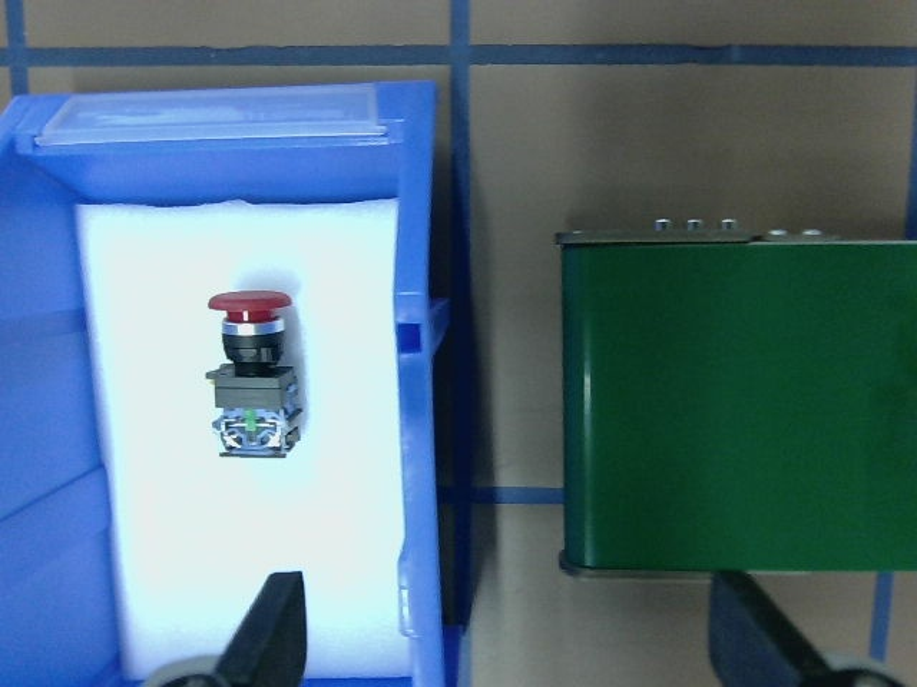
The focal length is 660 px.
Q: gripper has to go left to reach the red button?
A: Yes
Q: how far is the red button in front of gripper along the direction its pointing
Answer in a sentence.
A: Looking down the gripper's axis, the fingertips are behind the red button by 14.9cm.
